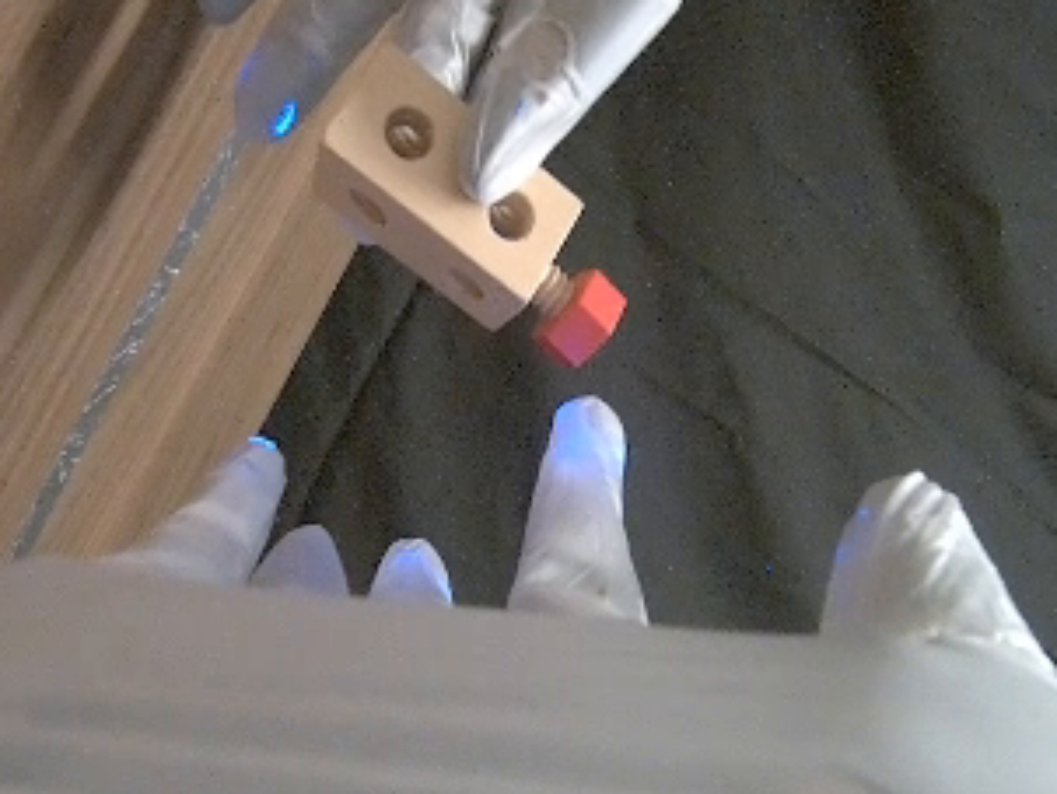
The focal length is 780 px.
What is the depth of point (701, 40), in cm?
63.2
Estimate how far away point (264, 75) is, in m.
0.221
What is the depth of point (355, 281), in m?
0.588
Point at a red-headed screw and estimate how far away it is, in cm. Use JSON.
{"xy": [572, 316], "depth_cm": 19.2}
